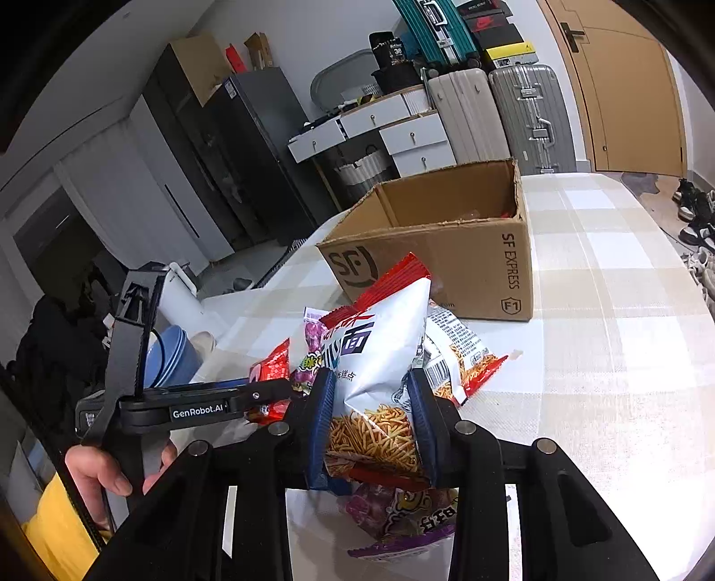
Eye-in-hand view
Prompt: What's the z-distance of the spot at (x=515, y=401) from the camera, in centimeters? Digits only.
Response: 17.6

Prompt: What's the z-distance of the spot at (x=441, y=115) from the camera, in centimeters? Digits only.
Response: 108.5

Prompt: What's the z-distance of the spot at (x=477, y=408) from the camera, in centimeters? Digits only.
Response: 18.6

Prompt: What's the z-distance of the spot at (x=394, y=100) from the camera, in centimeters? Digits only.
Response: 112.6

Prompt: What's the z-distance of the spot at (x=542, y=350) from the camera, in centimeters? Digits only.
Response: 19.4

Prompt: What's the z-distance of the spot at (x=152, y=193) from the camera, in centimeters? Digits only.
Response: 241.1

